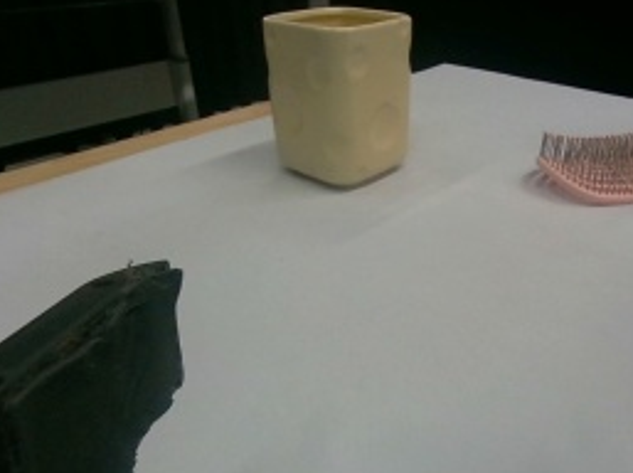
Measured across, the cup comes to 98 mm.
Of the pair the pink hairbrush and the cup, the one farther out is the pink hairbrush.
